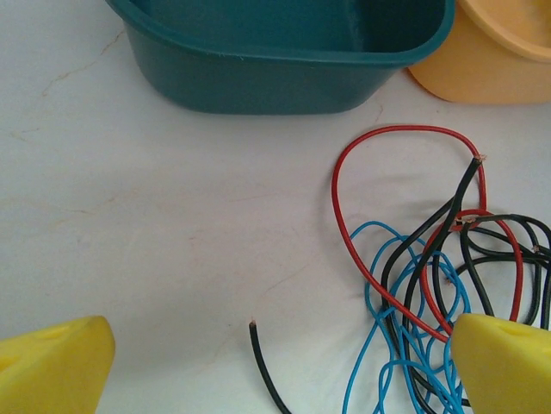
Q: In the direction the gripper is pointing, how far off is the yellow bin at pixel (494, 56)? Report lengths in mm.
A: Still 126 millimeters.
Q: What forward advance puts the fingertips level with the dark teal bin at pixel (220, 56)? Report lengths in mm.
A: That'd be 66 millimeters.
Q: aim check on the dark teal bin at pixel (220, 56), tolerance 30 millimeters
Yes or no?
A: no
Q: right shift needed to reach the yellow bin at pixel (494, 56)? Yes or no?
A: yes
